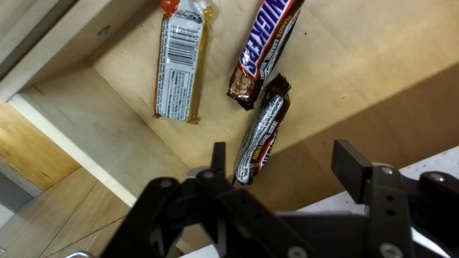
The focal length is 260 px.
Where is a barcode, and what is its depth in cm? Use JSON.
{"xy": [184, 41], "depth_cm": 23.0}
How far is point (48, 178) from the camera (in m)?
1.439
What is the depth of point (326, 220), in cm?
9.5
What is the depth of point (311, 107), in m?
0.273
